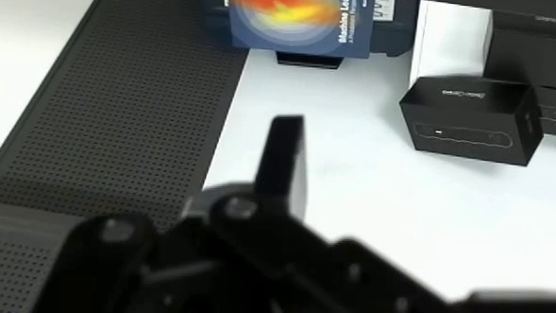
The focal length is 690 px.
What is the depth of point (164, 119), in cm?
114.1
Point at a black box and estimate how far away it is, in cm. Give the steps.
Location: (469, 114)
Endpoints: (401, 108), (540, 126)
Size in the image = √((540 - 401)² + (126 - 108)²) = 140 px
Real size ≈ 21.7 cm
Depth = focal length × real size / size in the image = 690 × 21.7 / 140 = 107.0 cm
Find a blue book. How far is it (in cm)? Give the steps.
Location: (297, 17)
Endpoints: (228, 8), (371, 26)
Size in the image = √((371 - 228)² + (26 - 8)²) = 144 px
Real size ≈ 23.7 cm
Depth = focal length × real size / size in the image = 690 × 23.7 / 144 = 113.6 cm
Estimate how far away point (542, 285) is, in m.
1.032
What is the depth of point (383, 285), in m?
0.090
